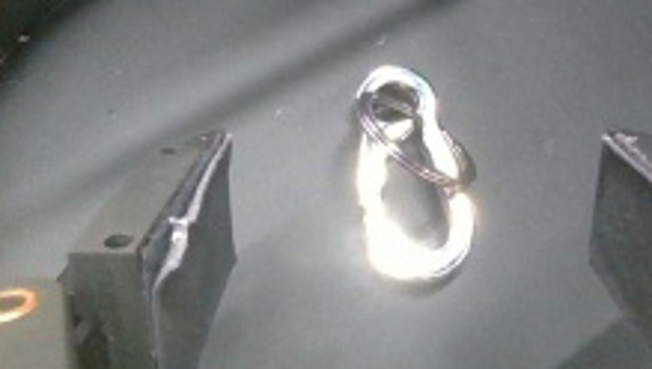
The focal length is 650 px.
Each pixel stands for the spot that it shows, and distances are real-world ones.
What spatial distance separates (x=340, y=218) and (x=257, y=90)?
3.7cm

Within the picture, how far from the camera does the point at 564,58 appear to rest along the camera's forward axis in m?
0.165

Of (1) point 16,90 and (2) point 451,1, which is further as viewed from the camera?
(2) point 451,1

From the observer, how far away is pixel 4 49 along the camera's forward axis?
147 mm

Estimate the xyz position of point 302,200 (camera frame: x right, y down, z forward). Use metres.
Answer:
(-0.005, 0.003, 0.143)

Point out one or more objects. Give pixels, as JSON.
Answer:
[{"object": "small key ring", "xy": [412, 171]}]

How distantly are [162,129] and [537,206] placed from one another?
0.088 m

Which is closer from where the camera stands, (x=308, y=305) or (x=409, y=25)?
(x=308, y=305)

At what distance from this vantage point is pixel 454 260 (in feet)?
0.464

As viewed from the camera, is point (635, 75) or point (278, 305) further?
point (635, 75)

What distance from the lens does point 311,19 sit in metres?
0.161

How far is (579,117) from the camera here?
0.159 metres

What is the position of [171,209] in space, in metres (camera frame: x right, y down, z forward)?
(-0.019, 0.003, 0.080)

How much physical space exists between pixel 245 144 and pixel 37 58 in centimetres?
5.2

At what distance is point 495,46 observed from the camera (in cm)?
16.5

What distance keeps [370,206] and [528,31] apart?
0.067 metres

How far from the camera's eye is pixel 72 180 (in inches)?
5.50

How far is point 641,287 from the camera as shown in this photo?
88 millimetres
